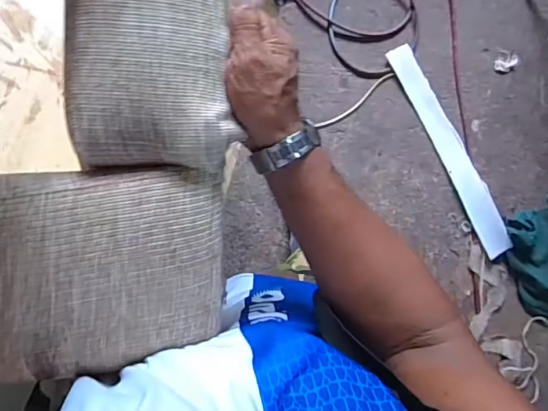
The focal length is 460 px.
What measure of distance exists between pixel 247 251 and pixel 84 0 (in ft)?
3.454

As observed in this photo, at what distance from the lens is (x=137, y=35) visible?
339 mm

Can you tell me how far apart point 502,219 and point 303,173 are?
1173mm

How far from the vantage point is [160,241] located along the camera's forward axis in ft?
1.213

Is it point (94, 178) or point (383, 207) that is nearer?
point (94, 178)

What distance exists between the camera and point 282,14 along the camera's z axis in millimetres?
1298

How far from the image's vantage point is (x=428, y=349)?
1.225 feet

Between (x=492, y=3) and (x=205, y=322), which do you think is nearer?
(x=205, y=322)

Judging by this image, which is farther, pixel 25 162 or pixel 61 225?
pixel 25 162

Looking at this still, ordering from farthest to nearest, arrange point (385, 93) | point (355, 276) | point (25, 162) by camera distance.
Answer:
point (385, 93) → point (25, 162) → point (355, 276)

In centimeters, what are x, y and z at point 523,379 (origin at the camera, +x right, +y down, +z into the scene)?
(73.8, 50.9, 139.3)

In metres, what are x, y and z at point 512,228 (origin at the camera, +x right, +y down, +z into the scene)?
(0.720, 0.067, 1.395)

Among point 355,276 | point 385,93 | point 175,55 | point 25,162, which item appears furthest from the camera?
point 385,93

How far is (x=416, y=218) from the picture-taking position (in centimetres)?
137.9

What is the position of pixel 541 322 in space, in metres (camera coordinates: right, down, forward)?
(0.812, 0.351, 1.418)

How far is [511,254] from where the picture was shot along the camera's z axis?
4.485ft

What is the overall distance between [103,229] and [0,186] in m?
0.084

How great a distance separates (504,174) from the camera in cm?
139.0

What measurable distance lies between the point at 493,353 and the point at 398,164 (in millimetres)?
642

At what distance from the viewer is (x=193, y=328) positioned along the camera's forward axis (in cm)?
39.5

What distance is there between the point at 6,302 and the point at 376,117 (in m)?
1.154

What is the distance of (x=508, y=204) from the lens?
139.8 cm

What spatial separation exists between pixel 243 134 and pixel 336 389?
0.197 meters
